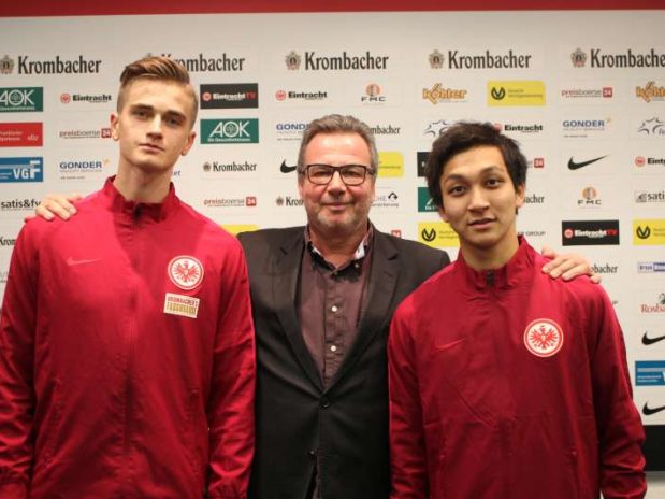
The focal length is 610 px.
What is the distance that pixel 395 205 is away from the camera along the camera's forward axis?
3.09 m

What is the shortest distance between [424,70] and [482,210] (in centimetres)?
167

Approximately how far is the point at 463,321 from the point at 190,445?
32.0 inches

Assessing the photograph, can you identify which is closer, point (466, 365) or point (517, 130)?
point (466, 365)

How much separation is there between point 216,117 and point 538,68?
1.67m

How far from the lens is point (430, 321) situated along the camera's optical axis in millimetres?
1720

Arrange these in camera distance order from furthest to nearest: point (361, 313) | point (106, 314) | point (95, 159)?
point (95, 159)
point (361, 313)
point (106, 314)

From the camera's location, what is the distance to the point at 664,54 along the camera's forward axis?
3127 mm

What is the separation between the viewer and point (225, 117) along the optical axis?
3.07m

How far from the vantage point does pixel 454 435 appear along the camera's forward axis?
5.29 feet

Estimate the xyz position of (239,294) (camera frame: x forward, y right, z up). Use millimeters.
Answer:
(1765, -272, -130)

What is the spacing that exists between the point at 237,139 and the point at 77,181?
842 mm

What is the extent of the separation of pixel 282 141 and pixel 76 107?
1063mm

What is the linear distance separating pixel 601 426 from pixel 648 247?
67.6 inches

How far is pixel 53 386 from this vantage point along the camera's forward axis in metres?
1.59

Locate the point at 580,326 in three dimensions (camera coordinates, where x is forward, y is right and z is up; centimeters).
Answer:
(163, 67, -21)

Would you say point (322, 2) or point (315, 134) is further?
point (322, 2)

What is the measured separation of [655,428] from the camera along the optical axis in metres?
3.03

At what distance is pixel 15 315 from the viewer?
1.63m

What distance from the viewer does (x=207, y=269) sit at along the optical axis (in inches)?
67.3

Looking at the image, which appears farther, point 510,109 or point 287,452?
point 510,109

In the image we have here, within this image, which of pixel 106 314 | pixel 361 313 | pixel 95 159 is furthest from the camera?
pixel 95 159

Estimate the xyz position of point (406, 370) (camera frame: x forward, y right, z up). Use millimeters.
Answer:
(1756, 215, -350)
